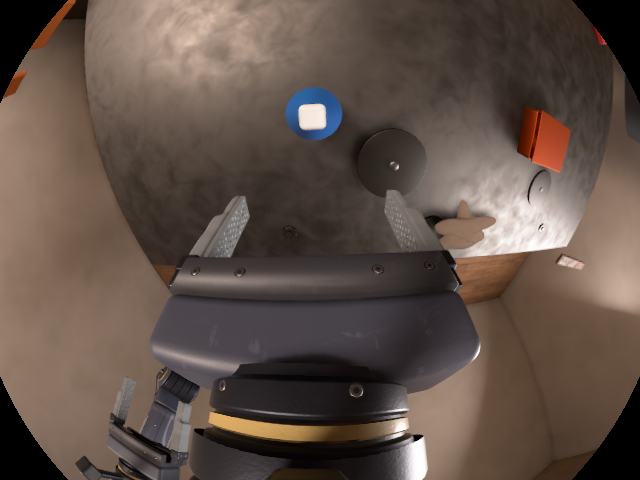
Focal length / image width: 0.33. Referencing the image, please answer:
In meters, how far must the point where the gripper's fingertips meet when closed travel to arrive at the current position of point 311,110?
0.101

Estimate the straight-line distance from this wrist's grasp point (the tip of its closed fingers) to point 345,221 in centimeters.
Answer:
29.1

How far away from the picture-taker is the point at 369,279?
0.225 feet

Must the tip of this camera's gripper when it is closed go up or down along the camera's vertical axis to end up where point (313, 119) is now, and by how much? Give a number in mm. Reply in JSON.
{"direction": "up", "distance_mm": 92}

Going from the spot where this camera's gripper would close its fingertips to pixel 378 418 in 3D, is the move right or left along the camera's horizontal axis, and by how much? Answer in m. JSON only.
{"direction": "right", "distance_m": 0.017}

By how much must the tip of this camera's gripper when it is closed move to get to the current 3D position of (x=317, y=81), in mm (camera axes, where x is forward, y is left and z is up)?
(112, 1, 228)

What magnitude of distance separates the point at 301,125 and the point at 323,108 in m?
0.029

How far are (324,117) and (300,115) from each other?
0.024 meters

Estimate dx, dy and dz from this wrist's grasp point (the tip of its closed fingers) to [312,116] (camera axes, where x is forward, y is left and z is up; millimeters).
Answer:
(24, 4, 94)

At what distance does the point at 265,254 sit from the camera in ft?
1.663

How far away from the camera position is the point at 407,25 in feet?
0.634

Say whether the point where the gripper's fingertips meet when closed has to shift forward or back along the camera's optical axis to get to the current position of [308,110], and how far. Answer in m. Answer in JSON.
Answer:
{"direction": "forward", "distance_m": 0.020}

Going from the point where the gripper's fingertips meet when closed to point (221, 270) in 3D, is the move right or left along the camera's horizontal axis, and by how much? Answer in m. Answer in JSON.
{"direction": "left", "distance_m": 0.034}

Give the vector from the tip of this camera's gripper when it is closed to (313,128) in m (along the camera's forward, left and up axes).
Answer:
(0.033, 0.003, 0.085)

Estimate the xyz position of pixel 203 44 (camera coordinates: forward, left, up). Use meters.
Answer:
(0.208, 0.202, 0.339)

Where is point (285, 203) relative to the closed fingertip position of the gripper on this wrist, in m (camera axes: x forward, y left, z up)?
(0.258, 0.067, 0.045)

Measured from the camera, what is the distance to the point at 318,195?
40.8 centimetres

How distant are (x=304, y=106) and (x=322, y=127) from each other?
0.095 feet

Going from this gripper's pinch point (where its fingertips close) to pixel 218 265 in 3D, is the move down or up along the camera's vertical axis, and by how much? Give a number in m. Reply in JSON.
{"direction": "down", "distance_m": 0.040}

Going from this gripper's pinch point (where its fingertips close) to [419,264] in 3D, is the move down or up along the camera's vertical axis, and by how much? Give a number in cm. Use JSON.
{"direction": "down", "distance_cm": 3.9}
